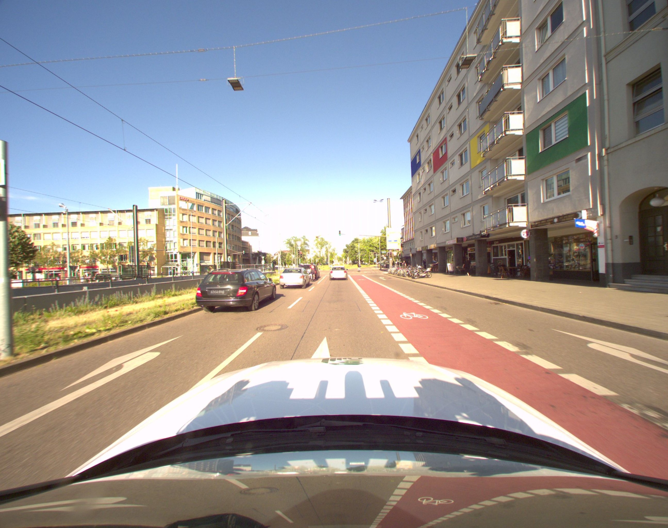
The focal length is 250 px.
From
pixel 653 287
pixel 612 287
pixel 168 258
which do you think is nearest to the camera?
pixel 653 287

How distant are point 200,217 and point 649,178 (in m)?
85.2

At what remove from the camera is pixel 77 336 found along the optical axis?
5338mm

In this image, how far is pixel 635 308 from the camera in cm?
678

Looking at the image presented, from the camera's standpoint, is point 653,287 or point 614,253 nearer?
point 653,287

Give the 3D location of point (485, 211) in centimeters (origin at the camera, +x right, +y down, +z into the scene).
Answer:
(1199, -409, 2043)

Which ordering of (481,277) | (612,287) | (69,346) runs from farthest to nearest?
(481,277) > (612,287) > (69,346)

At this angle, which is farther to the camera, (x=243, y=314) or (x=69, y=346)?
(x=243, y=314)

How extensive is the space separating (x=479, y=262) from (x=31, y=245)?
46.7m

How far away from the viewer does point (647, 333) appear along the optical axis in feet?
16.6

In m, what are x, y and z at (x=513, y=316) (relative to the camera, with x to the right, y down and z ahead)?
(4.92, 1.51, 7.03)

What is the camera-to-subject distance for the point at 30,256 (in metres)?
27.2

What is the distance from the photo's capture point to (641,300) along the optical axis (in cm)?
772

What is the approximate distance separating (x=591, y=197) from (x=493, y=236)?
8109 mm

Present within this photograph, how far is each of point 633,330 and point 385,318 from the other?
5228mm

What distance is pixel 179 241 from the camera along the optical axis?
6840 centimetres

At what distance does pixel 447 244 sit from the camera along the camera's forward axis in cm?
2715

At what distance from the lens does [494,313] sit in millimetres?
7528

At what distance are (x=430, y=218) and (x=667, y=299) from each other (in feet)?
83.3

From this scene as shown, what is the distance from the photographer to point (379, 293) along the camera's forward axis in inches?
508

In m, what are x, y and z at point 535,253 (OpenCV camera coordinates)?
(11.72, -0.52, 14.88)

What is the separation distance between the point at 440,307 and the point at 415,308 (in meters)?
0.86

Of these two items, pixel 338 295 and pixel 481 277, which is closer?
pixel 338 295
